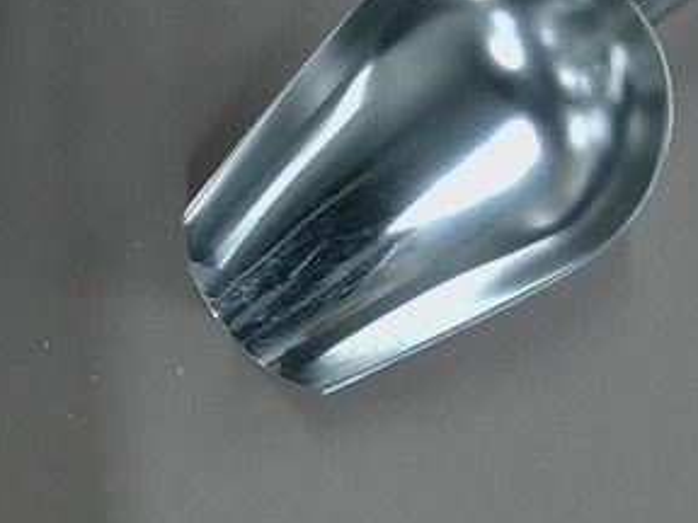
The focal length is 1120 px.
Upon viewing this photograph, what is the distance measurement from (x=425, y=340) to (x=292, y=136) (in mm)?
73

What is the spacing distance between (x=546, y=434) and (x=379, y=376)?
5.6 centimetres

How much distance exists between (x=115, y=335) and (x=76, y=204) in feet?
0.144

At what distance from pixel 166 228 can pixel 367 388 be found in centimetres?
8.3

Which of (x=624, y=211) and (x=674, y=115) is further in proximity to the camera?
(x=674, y=115)

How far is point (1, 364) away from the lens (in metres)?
0.352

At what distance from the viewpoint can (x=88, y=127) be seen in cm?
35.4

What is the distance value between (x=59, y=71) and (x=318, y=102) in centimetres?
8.7

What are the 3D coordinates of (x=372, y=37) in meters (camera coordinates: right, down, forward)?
(0.006, -0.064, 0.328)

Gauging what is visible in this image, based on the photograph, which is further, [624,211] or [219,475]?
[219,475]

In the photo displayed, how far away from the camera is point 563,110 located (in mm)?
336

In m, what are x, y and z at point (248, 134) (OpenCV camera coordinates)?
(-0.030, -0.038, 0.334)

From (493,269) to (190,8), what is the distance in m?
0.126

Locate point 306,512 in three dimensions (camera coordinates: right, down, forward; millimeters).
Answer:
(-14, 81, 359)

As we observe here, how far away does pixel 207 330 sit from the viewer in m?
0.357

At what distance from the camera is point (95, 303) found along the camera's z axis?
0.354 meters

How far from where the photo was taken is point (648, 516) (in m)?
0.367

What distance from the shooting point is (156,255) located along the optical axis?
35.6 cm

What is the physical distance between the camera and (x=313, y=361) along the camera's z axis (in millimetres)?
348

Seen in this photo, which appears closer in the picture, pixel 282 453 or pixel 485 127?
pixel 485 127

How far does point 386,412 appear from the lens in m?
0.361
